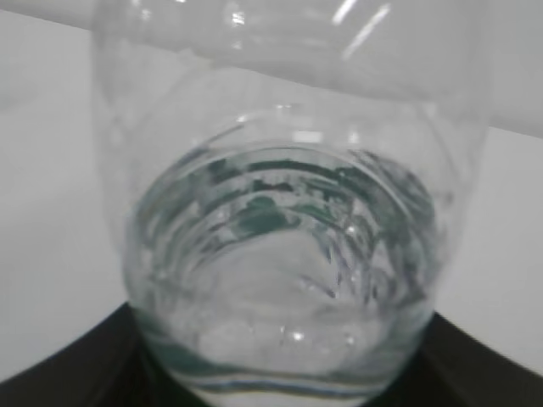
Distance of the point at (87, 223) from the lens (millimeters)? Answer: 301mm.
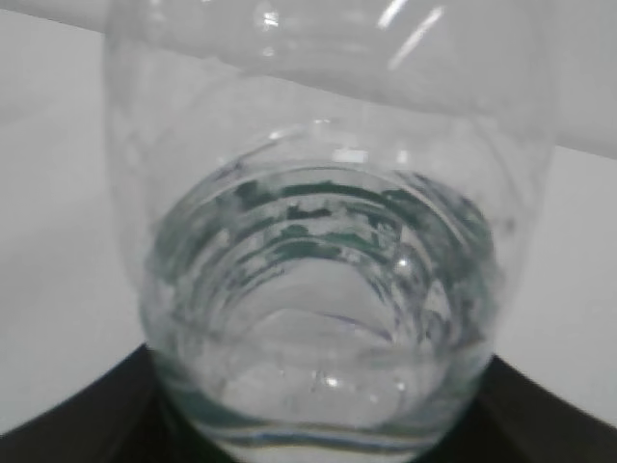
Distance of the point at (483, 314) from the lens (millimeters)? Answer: 266mm.
